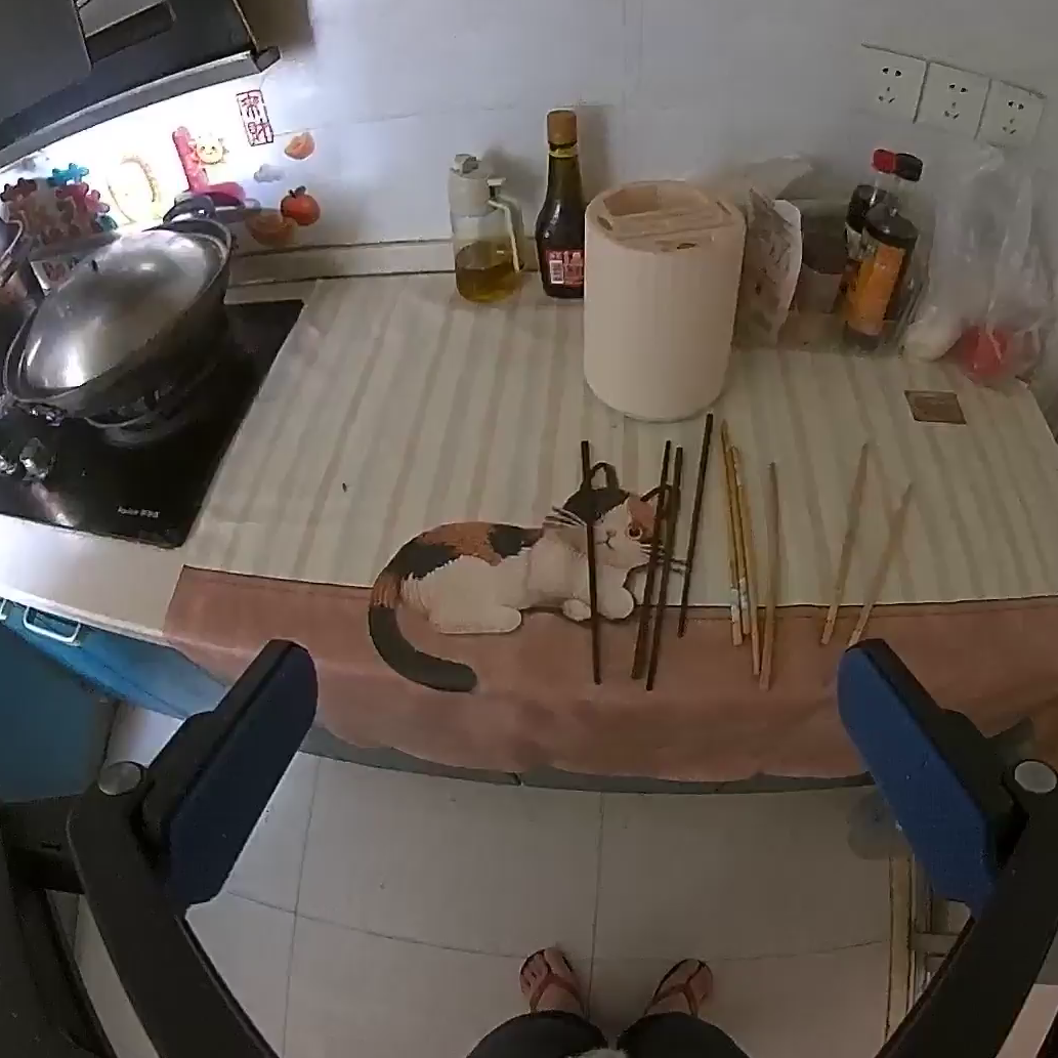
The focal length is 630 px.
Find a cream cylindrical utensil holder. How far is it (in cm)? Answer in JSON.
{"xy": [660, 309], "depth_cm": 51.8}
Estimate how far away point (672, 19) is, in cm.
53.6
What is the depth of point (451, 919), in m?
0.923
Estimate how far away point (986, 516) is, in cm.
54.3
